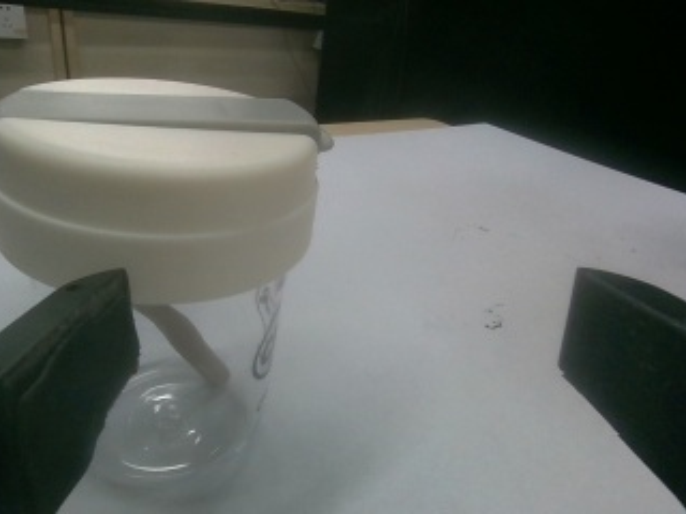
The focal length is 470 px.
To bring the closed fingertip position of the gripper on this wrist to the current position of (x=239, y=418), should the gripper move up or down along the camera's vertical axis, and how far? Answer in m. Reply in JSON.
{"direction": "down", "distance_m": 0.057}

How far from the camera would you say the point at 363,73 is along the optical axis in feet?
4.549

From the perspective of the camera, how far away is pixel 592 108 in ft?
2.696

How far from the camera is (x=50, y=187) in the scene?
0.292 feet

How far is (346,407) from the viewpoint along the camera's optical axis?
198 mm

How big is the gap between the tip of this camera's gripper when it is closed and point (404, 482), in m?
0.100

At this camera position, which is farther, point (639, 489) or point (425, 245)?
point (425, 245)

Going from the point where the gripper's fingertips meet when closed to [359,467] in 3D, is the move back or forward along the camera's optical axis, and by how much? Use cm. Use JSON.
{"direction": "forward", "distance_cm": 6.1}

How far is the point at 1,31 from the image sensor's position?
109.5 centimetres

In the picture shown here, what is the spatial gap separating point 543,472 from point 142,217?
18.2cm

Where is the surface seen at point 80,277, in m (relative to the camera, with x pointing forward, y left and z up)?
(0.086, 0.051, -0.004)

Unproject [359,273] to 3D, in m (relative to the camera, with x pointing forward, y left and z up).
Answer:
(0.292, -0.009, -0.010)

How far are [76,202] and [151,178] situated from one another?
1.6 centimetres

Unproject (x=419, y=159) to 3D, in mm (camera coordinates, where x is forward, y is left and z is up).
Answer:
(510, -81, 105)

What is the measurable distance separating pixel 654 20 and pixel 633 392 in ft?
2.857

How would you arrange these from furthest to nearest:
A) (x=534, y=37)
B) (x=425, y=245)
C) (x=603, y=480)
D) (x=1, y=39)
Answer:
(x=1, y=39) → (x=534, y=37) → (x=425, y=245) → (x=603, y=480)

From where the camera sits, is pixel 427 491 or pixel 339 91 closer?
pixel 427 491

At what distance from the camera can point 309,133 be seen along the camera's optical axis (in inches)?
4.96

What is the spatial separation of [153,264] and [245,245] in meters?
0.020

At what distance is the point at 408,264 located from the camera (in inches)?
12.27

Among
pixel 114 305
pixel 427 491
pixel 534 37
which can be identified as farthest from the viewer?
pixel 534 37

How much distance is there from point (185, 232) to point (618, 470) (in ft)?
0.662

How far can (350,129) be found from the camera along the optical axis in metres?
0.614

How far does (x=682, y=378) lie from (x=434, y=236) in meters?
0.290

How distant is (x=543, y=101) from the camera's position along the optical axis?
2.939ft

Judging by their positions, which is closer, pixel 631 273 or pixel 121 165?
pixel 121 165

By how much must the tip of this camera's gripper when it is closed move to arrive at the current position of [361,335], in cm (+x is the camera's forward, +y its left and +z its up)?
(12.7, -0.9, -3.3)
